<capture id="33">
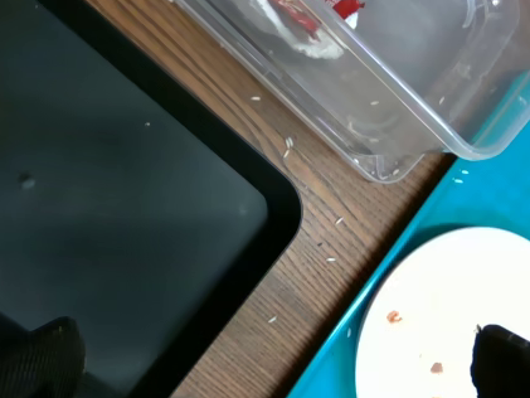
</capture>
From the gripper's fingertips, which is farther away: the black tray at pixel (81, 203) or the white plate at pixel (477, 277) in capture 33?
The white plate.

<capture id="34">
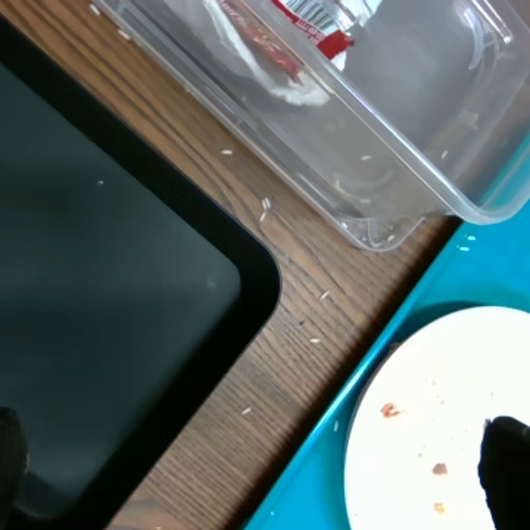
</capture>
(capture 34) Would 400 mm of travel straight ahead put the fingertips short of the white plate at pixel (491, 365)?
No.

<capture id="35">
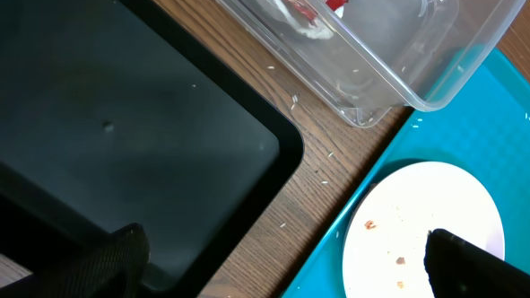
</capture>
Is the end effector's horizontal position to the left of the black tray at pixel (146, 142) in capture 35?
No.

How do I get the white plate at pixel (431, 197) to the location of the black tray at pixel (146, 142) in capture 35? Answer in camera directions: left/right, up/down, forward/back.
265 mm to the left; 59 mm up; 61 mm back.

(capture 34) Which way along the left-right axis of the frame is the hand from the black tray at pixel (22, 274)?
Right.

